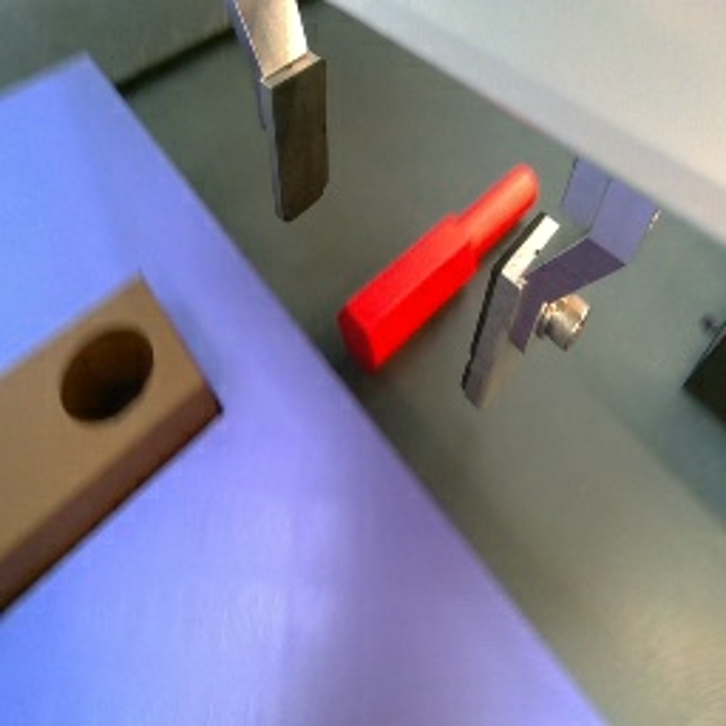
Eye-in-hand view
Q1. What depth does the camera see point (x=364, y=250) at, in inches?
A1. 7.7 inches

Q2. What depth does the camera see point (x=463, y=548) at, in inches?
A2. 3.4 inches

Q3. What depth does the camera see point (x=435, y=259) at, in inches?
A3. 6.5 inches

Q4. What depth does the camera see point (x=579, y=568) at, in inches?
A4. 5.4 inches

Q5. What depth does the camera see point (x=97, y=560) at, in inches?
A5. 3.4 inches

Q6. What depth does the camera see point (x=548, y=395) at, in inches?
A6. 6.5 inches

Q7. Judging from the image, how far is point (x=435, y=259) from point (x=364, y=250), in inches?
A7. 1.6 inches

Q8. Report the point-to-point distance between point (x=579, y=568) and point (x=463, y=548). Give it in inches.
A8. 2.9 inches

